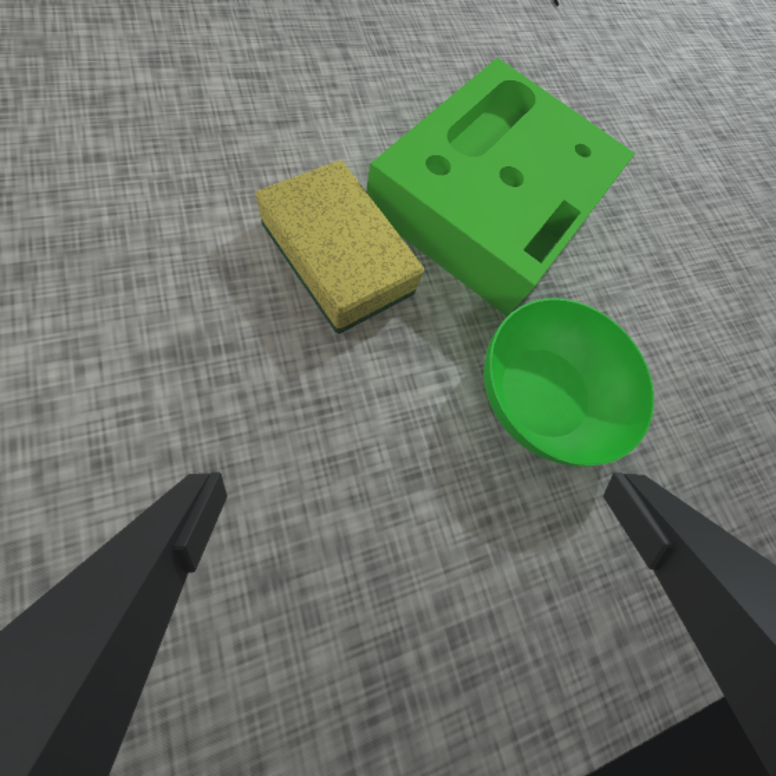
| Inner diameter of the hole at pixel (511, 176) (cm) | 1.7 centimetres |
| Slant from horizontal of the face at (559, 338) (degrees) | 37° |
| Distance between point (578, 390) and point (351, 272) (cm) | 16.4 centimetres |
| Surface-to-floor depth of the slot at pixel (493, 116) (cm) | 1.7 centimetres |
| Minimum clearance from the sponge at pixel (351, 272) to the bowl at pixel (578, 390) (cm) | 5.6 centimetres |
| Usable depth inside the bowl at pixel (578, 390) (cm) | 3.0 centimetres |
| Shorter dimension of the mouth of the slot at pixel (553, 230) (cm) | 1.4 centimetres |
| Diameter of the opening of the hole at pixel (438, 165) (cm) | 1.7 centimetres |
